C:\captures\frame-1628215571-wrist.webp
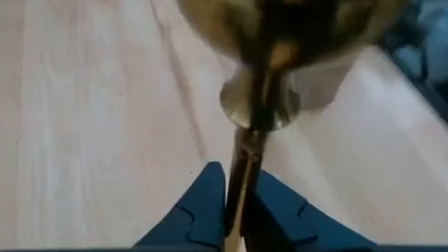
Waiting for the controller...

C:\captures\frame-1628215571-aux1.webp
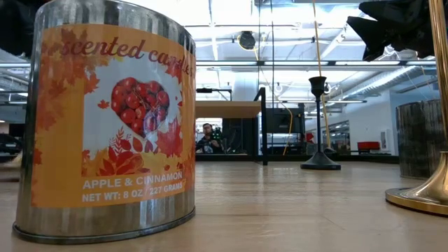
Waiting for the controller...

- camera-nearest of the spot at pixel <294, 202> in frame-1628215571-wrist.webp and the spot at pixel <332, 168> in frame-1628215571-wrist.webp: The spot at pixel <294, 202> in frame-1628215571-wrist.webp
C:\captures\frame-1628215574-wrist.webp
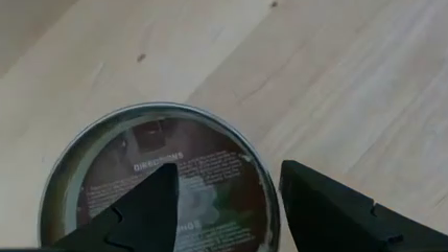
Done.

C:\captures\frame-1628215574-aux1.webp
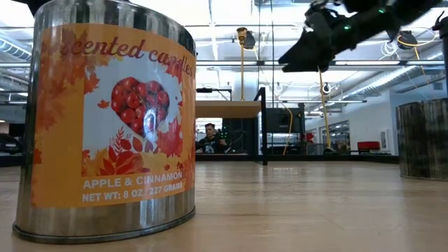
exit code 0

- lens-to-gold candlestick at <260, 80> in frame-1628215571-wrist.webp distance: 62 millimetres
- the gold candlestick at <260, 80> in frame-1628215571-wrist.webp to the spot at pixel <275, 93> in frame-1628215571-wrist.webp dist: 5 millimetres
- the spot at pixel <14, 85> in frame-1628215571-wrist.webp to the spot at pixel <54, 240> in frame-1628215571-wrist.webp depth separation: 70 millimetres
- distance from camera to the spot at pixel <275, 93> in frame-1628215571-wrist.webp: 64 millimetres
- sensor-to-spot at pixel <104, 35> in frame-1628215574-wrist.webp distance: 194 millimetres
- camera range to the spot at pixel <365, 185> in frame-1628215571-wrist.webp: 277 millimetres
